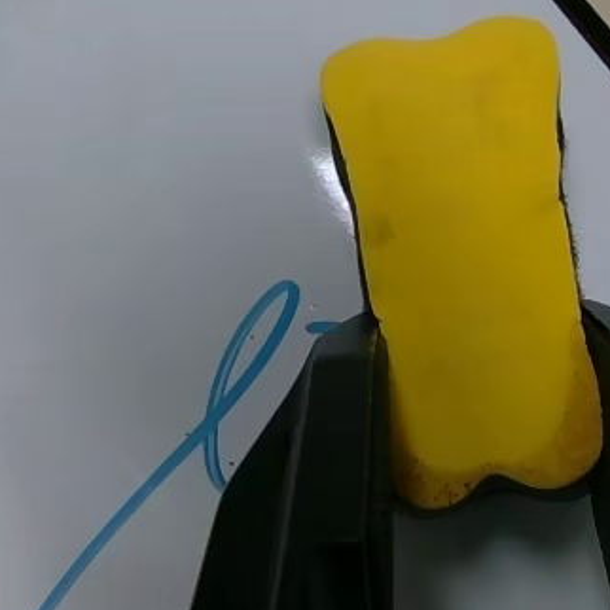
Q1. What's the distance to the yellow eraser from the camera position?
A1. Around 0.095 meters.

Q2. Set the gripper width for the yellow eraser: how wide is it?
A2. Around 0.027 meters.

